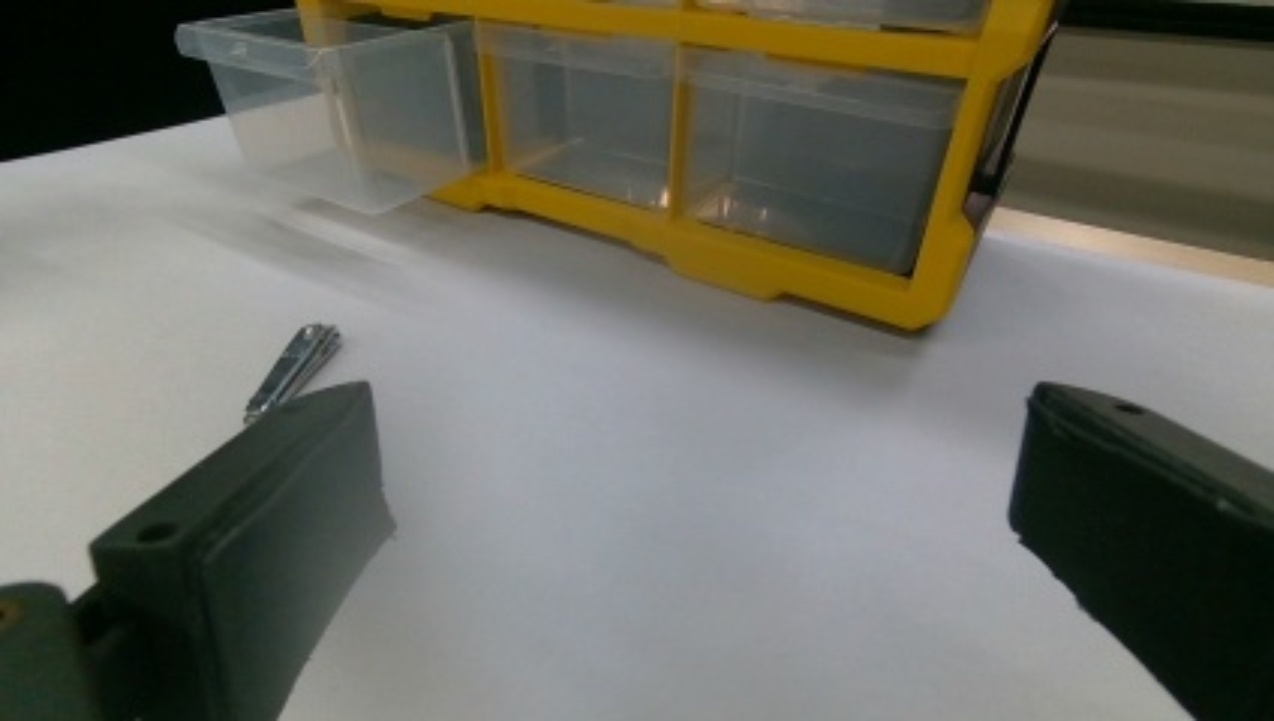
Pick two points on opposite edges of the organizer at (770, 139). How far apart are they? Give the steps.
Real size ≈ 37.8 cm
Opposite edges: (256, 163), (1008, 163)
Size in the image = 1008 − 256 = 752 px
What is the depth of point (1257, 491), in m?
0.06
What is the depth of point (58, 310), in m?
0.29
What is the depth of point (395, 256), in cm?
34.2
